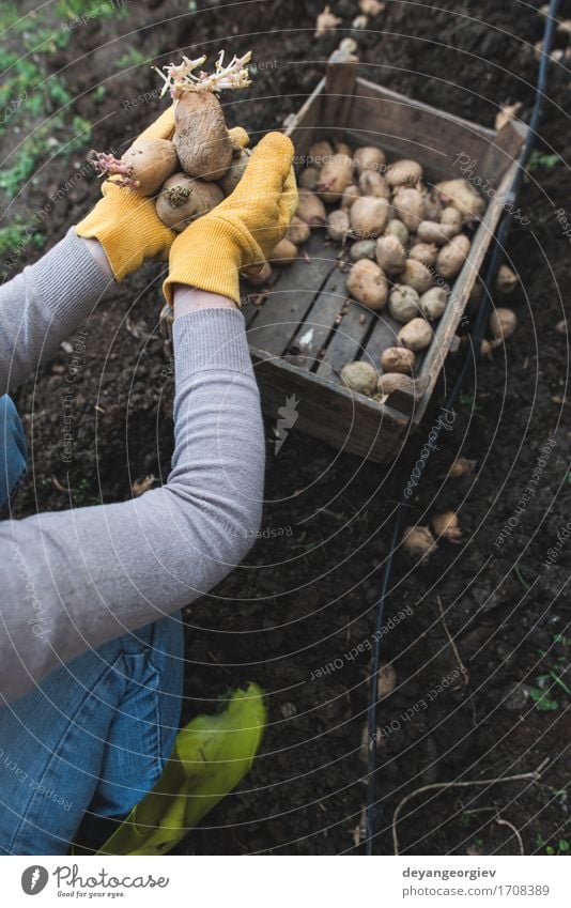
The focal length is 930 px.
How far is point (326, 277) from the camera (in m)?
1.276
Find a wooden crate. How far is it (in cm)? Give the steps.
Location: (318, 279)
Opposite edges: (318, 436), (411, 99)
Span in pixels = sqrt((411 - 318)^2 + (436 - 99)^2) = 350 px
Real span ≈ 46.7 cm
Distance = focal length * real span / span in pixels = 930 * 46.7 / 350 = 124.1 cm
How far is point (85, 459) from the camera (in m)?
1.286
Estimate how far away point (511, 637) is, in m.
1.176
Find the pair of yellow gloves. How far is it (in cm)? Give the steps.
Location: (206, 234)
Opposite edges: (78, 234), (296, 194)
Span in pixels = sqrt((296 - 78)^2 + (234 - 194)^2) = 222 px
Real span ≈ 23.8 cm
Distance = focal length * real span / span in pixels = 930 * 23.8 / 222 = 99.7 cm
